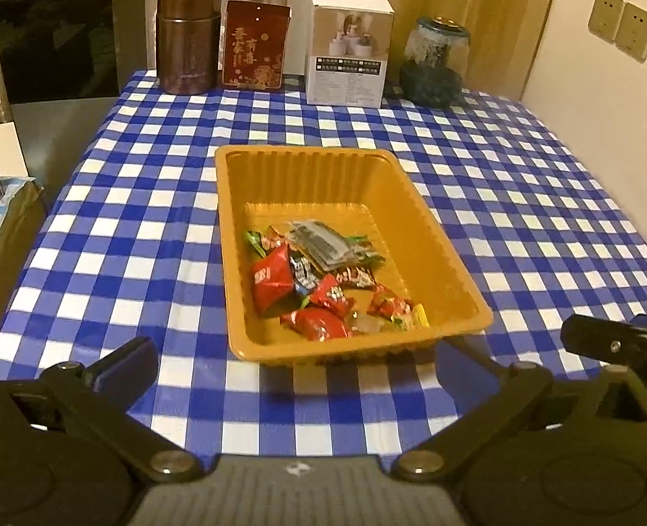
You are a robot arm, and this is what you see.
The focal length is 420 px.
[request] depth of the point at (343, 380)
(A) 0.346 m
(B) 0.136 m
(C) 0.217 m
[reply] (A) 0.346 m
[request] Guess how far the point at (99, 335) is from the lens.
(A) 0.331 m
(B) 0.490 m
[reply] (A) 0.331 m
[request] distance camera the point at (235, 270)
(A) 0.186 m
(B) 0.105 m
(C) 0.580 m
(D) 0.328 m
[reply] (D) 0.328 m
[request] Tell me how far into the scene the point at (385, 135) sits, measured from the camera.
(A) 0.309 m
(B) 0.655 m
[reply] (B) 0.655 m
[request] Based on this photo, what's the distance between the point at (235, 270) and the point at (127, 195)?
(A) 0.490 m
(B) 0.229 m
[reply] (B) 0.229 m
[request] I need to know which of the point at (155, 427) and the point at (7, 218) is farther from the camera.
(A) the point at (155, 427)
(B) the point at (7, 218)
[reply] (B) the point at (7, 218)
